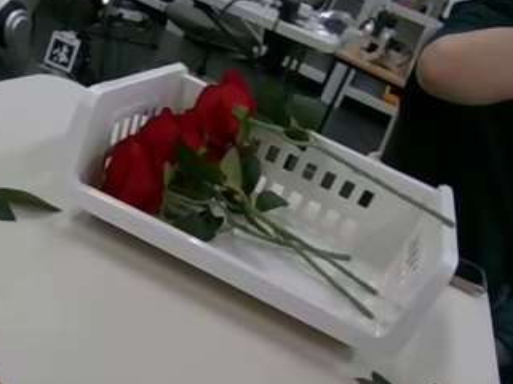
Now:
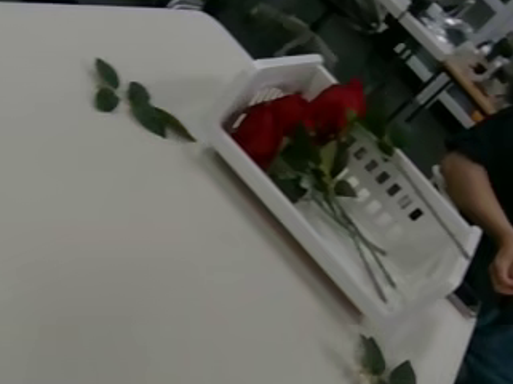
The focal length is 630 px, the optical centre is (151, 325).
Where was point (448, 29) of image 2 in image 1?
[325, 22]
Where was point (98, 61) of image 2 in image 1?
out of view
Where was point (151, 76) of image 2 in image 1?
out of view
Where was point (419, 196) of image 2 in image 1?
[361, 174]
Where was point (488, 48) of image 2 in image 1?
[371, 26]
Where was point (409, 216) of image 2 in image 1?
[360, 204]
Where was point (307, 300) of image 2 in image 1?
[270, 356]
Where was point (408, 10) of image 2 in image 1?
[279, 18]
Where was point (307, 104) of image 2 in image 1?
[182, 118]
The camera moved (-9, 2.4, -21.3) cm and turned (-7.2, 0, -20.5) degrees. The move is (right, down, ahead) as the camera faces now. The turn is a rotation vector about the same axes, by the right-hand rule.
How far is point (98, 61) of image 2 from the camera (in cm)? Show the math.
In image 1: out of view, so can't triangulate
Depth by eye ~ 77.2 cm
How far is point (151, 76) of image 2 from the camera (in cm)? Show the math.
In image 1: out of view, so can't triangulate
Depth by eye ~ 85.3 cm
